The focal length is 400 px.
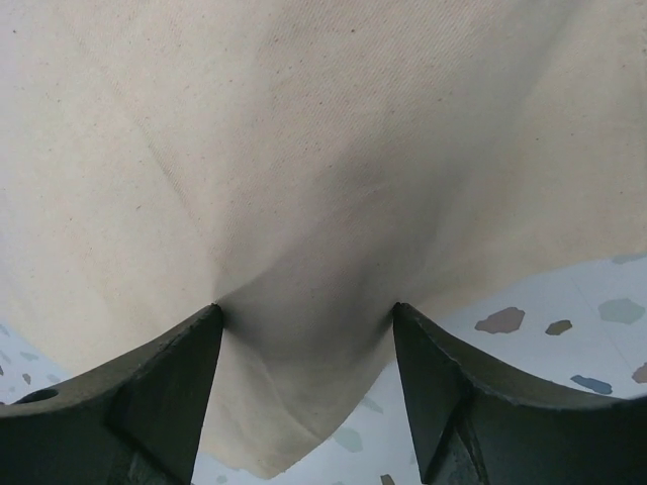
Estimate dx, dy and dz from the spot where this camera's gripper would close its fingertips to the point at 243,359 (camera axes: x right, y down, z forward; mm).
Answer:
(-26, 20, 7)

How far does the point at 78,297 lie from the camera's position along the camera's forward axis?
0.172m

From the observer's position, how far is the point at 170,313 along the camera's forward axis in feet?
0.521

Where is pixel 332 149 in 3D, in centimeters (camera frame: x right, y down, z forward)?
(0.1, -2.7, 11.1)

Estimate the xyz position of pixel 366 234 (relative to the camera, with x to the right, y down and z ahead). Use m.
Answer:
(0.012, -0.003, 0.126)

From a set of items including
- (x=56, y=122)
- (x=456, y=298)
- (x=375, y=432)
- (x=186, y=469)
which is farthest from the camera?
(x=375, y=432)

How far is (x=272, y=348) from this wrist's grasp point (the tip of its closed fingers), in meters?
0.020

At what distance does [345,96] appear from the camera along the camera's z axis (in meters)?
0.104

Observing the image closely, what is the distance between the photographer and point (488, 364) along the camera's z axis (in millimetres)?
90

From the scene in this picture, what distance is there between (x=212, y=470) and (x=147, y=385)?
9.13 inches

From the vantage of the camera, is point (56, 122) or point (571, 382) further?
point (571, 382)

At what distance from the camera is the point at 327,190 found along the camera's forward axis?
11.8cm

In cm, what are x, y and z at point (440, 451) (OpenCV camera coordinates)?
(2.6, 4.9, 9.4)

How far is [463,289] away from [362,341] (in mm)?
50

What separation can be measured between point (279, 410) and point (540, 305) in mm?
118

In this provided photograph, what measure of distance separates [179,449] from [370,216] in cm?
8.5

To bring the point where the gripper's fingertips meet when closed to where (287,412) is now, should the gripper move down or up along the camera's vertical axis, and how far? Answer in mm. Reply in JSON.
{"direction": "down", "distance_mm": 45}

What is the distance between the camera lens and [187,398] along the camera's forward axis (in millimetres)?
110

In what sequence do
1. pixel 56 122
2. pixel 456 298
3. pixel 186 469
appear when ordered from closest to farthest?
pixel 186 469 → pixel 56 122 → pixel 456 298

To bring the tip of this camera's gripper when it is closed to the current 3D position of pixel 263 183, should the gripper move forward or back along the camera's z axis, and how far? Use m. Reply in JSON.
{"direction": "back", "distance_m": 0.028}

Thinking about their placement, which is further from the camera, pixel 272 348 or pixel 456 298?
pixel 456 298

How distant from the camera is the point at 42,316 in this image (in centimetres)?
18.6

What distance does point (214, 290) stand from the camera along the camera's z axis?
14.4cm

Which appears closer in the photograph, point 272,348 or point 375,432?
point 272,348

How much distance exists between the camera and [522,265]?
16.0 centimetres

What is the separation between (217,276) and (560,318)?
13.9cm

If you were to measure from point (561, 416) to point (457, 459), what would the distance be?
44 mm
